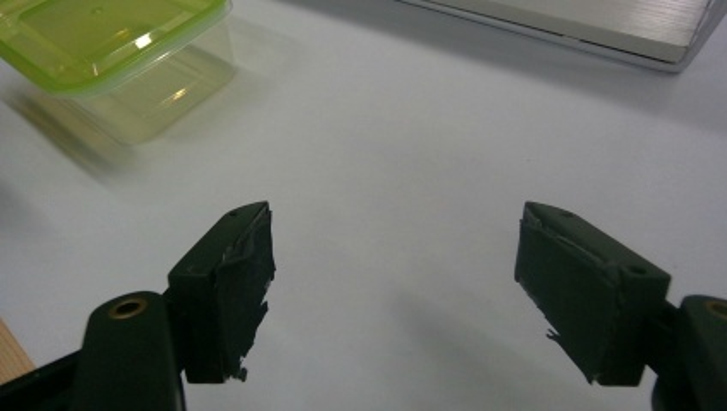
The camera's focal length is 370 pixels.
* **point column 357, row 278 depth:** 16 cm.
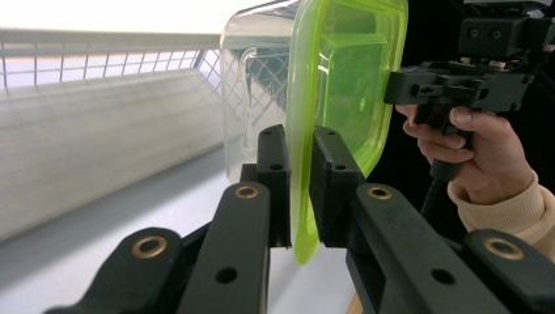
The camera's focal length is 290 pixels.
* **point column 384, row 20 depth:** 18 cm.
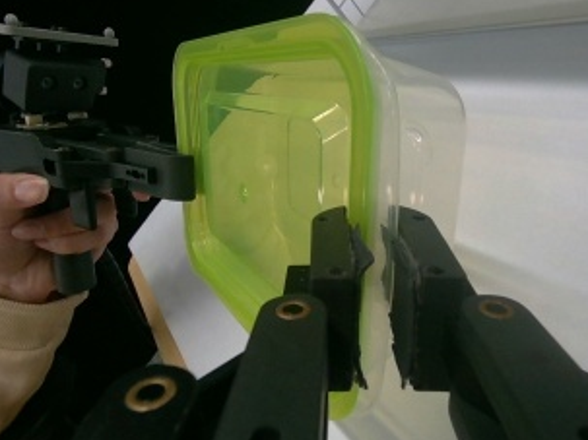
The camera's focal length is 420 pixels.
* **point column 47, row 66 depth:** 26 cm.
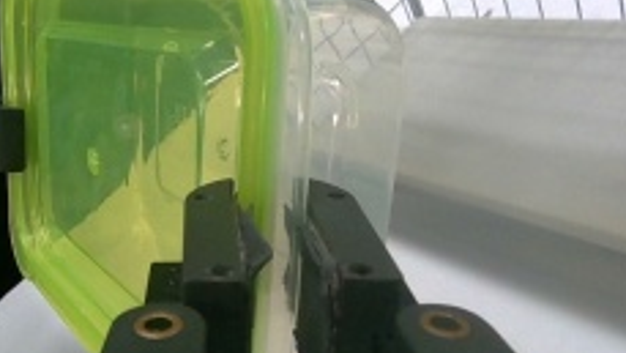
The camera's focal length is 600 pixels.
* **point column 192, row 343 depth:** 6 cm.
